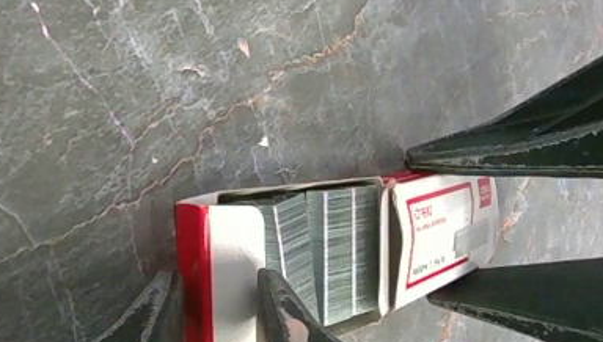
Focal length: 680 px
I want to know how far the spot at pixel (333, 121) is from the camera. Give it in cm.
Around 19.9 cm.
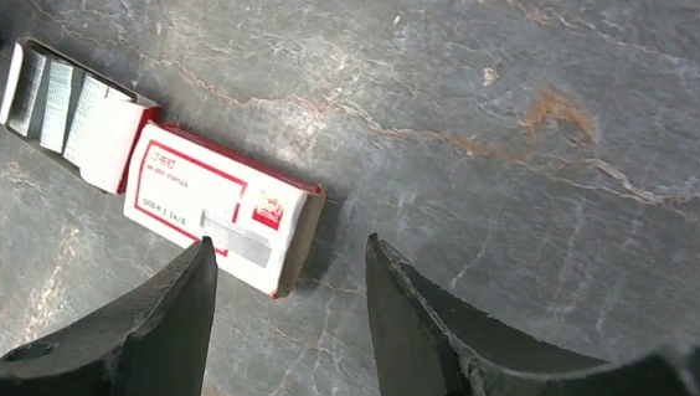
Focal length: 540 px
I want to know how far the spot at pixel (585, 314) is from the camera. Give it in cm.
Around 15.4 cm.
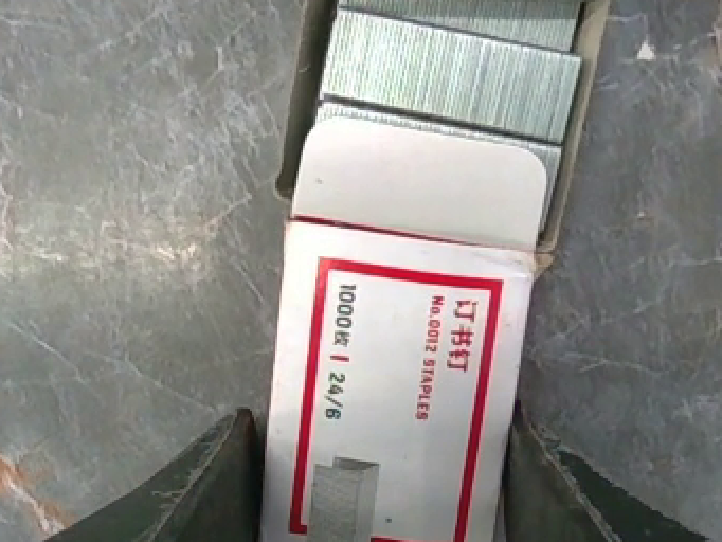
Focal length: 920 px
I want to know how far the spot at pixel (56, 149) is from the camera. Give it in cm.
Around 14.7 cm.
